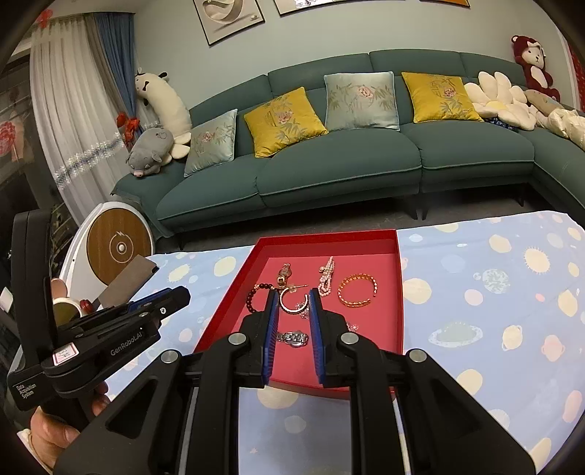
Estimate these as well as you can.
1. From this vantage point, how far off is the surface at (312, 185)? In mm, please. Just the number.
882
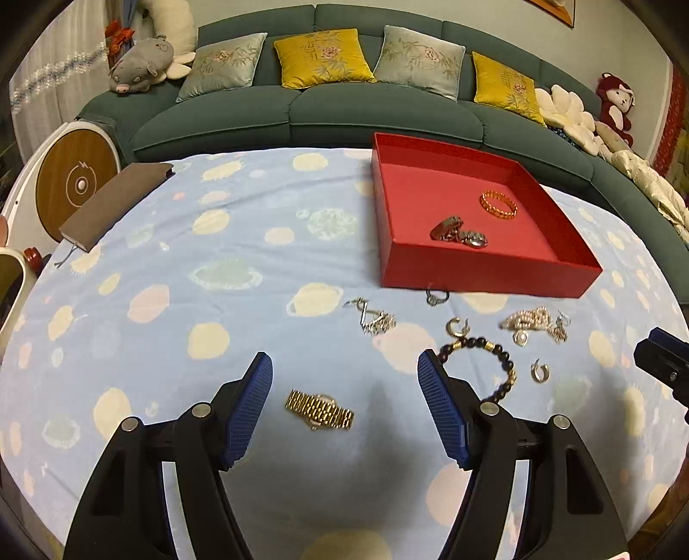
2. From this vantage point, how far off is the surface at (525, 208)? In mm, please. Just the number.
321
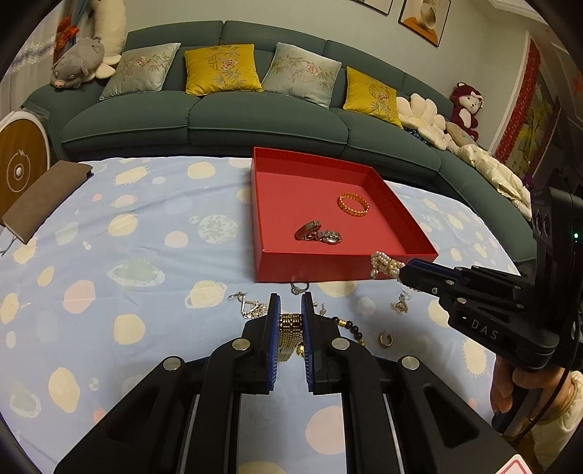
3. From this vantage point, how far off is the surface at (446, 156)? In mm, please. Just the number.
1152
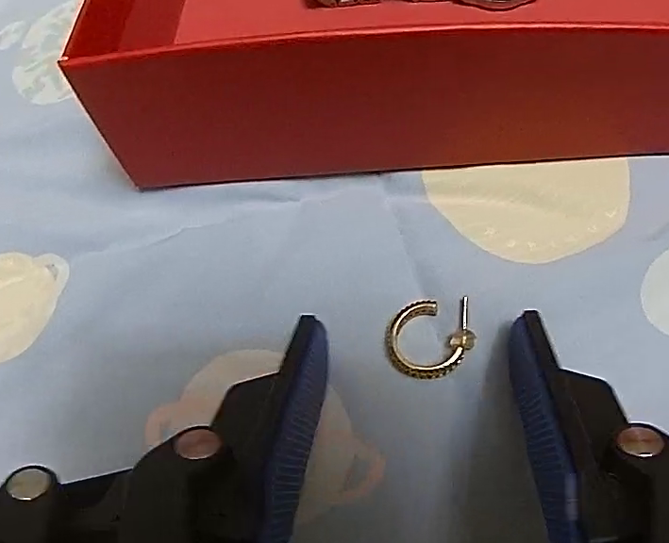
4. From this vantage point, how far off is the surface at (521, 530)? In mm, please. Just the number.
108
